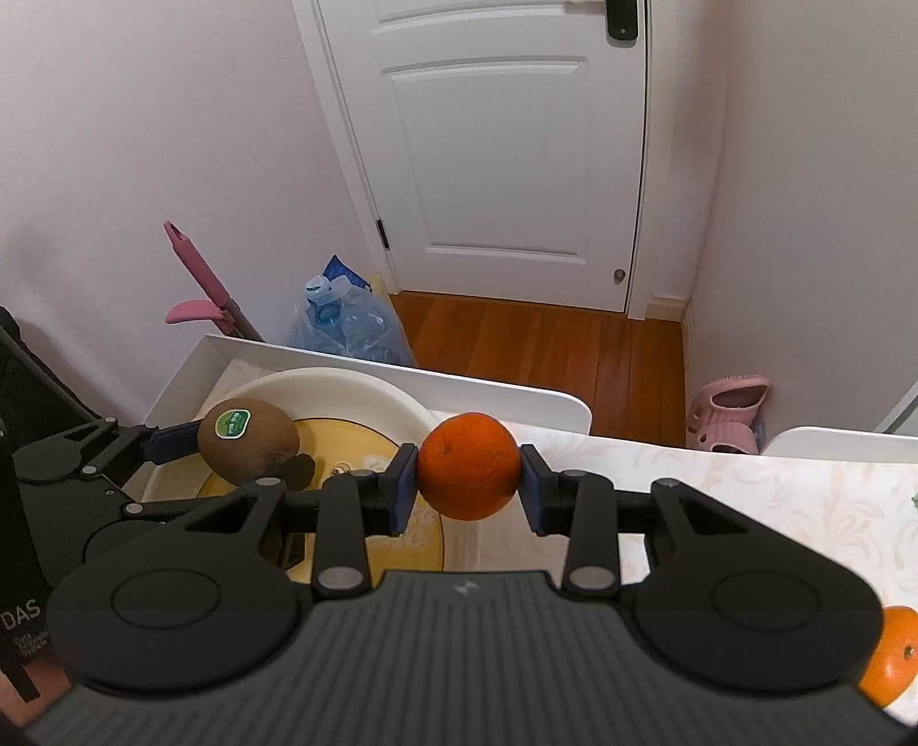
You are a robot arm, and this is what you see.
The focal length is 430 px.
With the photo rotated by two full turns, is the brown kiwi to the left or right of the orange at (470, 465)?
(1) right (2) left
2

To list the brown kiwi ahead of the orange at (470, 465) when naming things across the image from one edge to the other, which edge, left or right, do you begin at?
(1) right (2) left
2

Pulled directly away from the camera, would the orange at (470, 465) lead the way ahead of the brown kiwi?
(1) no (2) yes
1

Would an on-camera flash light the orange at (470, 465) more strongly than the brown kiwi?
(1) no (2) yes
2

